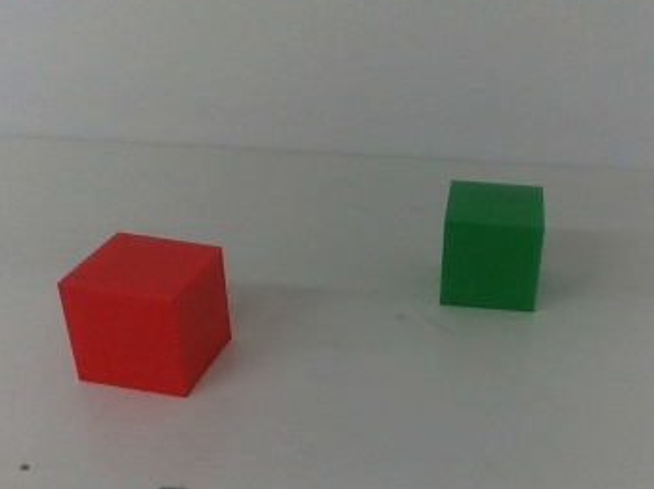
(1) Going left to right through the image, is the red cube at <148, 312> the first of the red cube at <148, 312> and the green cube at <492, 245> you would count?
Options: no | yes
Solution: yes
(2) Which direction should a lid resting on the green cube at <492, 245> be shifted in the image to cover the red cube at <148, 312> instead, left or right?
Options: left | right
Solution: left
